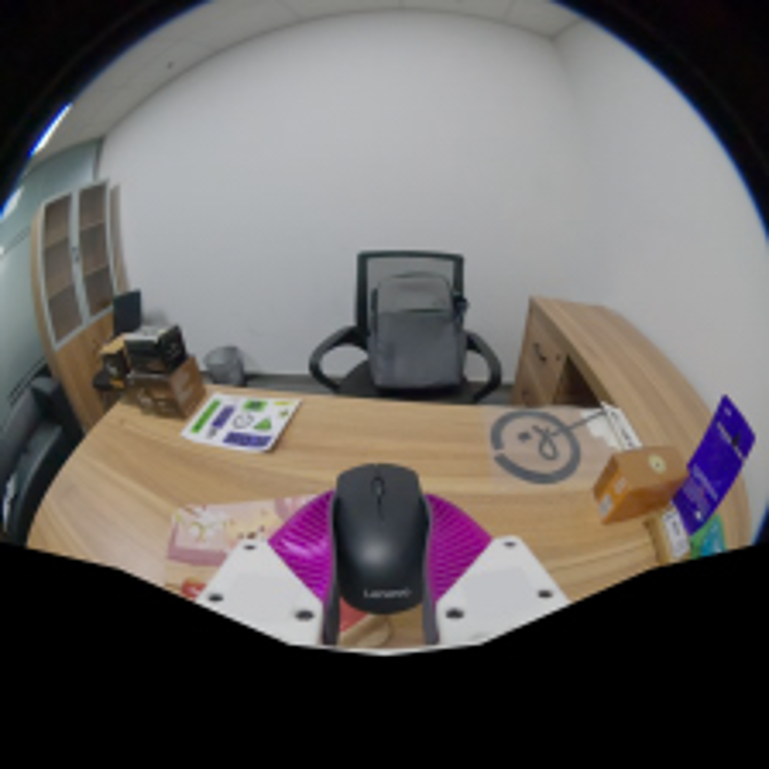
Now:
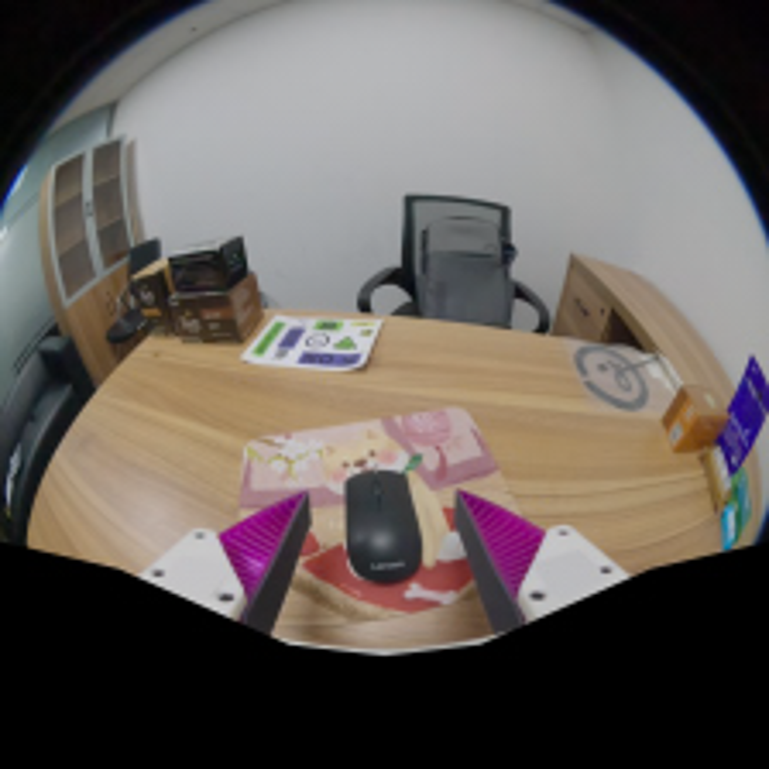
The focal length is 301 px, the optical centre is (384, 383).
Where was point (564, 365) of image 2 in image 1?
[476, 439]
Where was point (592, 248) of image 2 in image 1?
[558, 287]
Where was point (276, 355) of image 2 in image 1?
[208, 433]
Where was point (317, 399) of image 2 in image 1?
[230, 478]
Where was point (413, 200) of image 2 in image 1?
[367, 258]
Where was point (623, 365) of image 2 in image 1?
[553, 429]
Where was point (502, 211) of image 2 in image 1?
[456, 260]
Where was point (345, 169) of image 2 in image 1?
[308, 226]
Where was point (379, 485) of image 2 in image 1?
hidden
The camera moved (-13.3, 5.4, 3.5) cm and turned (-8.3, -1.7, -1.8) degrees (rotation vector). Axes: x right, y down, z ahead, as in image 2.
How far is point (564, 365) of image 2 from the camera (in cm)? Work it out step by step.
In image 1: (476, 439)
Lens distortion: too large to triangulate
Estimated depth ≈ 41.4 cm
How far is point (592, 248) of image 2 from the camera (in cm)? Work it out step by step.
In image 1: (558, 287)
Lens distortion: too large to triangulate
Estimated depth ≈ 120.3 cm
